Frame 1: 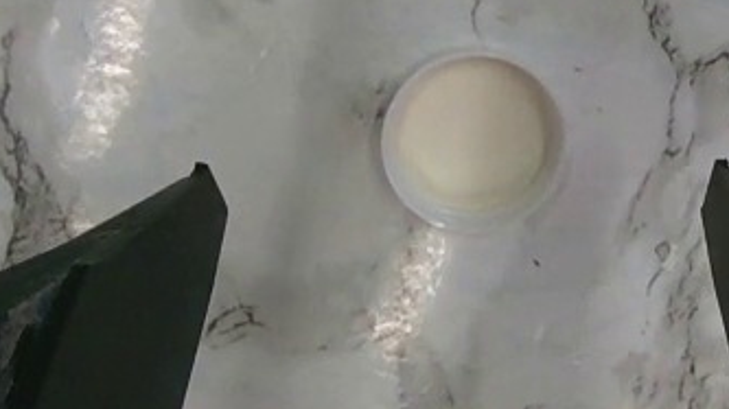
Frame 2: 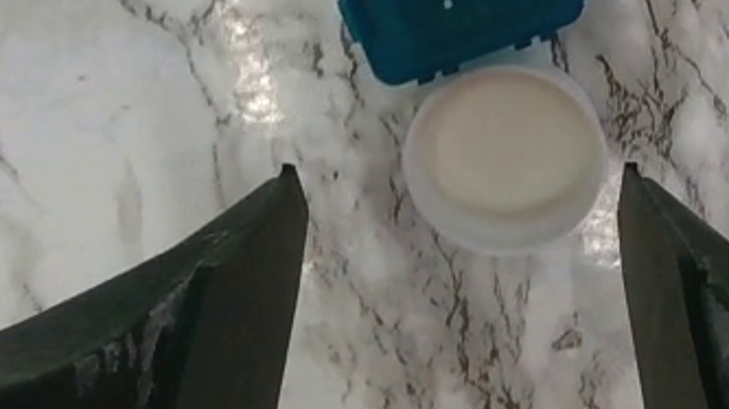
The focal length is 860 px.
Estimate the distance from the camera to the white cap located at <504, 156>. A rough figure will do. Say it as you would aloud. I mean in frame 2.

eighteen centimetres

